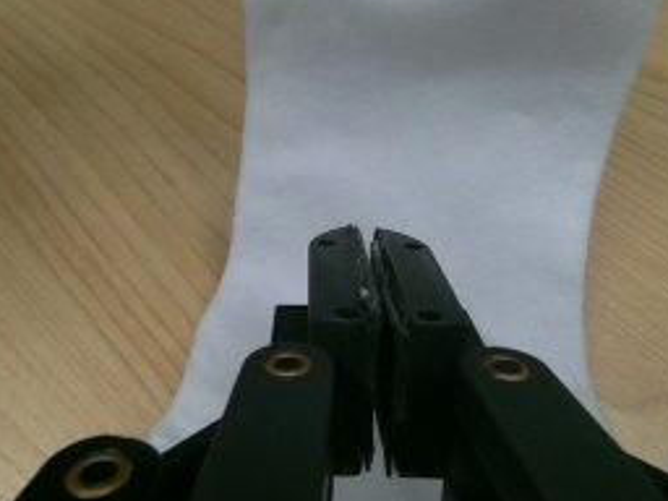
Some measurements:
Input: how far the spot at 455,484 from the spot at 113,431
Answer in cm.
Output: Looks like 8.2 cm.
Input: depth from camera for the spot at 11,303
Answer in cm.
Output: That's 14.0 cm.
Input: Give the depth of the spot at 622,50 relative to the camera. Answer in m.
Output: The spot at 622,50 sits about 0.186 m away.
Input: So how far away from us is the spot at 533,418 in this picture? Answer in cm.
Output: Somewhere near 6.2 cm.
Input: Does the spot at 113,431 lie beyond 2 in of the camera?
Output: yes
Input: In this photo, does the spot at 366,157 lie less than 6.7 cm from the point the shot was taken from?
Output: no
